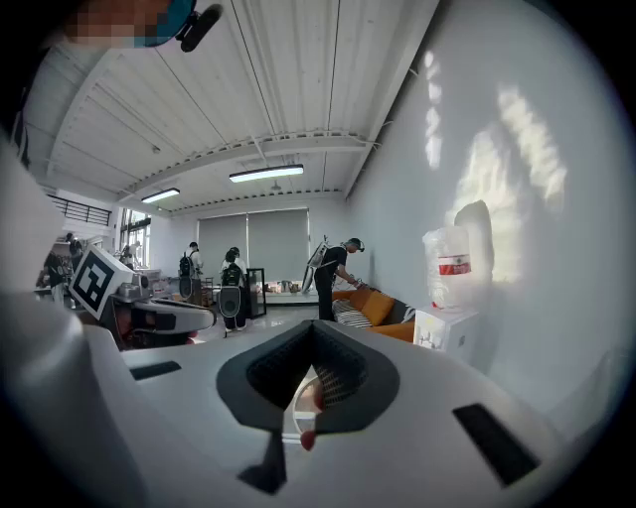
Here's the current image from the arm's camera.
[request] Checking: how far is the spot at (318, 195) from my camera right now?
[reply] Approx. 3.8 meters
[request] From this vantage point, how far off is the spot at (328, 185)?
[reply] Approx. 3.4 meters
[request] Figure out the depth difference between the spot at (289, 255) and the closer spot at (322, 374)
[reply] Approx. 3.7 meters
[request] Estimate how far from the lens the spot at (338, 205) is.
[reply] Approx. 3.8 meters
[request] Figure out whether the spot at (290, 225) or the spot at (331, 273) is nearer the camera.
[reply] The spot at (331, 273)
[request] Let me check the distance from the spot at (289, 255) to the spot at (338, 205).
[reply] Approx. 1.8 meters
